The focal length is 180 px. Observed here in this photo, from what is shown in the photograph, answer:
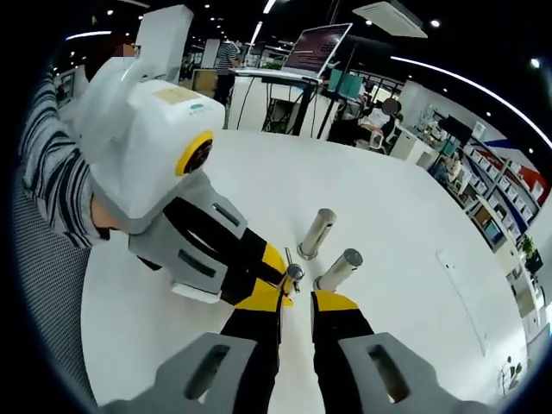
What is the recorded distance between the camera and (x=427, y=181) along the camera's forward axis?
62.5cm

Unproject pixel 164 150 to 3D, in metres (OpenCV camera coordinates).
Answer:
(-0.045, -0.022, 0.053)

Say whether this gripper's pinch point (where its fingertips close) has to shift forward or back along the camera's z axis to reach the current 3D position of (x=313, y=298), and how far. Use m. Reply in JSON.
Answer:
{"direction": "back", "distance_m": 0.029}

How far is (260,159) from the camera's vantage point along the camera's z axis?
348mm

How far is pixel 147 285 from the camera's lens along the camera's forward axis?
0.430ft

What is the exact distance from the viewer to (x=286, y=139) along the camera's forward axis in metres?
0.462

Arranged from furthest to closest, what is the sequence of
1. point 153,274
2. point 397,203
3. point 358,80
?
point 358,80
point 397,203
point 153,274

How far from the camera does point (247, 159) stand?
0.337m

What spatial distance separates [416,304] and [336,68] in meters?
1.896

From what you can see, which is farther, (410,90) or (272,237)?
(410,90)

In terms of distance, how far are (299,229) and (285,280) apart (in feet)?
0.392

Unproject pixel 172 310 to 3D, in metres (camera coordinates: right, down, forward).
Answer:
(-0.106, 0.092, 0.125)

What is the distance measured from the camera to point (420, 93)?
3.421m

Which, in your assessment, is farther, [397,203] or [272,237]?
[397,203]

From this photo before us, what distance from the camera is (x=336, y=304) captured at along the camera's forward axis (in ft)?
0.273

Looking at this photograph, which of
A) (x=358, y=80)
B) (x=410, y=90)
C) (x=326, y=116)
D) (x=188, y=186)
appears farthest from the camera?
(x=410, y=90)

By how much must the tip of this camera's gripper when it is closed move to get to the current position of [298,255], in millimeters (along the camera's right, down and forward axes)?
(10, -9, 84)

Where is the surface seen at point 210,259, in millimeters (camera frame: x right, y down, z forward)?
(-49, 31, 106)

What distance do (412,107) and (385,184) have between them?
564.2 cm

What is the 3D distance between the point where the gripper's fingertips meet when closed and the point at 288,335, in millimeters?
55

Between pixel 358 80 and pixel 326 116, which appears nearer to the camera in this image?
pixel 358 80

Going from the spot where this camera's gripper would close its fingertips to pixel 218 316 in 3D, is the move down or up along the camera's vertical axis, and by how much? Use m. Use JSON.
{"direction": "down", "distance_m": 0.034}

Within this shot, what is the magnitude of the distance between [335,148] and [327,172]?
18.0 centimetres

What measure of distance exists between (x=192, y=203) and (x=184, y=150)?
0.061 m

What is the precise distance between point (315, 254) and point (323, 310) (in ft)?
0.430

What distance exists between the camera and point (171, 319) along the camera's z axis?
11.8 cm

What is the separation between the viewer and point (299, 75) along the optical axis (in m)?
0.411
